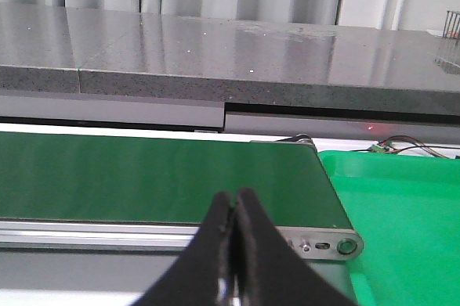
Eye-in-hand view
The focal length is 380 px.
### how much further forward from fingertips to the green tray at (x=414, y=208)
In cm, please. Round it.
roughly 30 centimetres

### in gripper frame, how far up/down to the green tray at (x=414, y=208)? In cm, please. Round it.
20 centimetres down

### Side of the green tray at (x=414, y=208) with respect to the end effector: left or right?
right

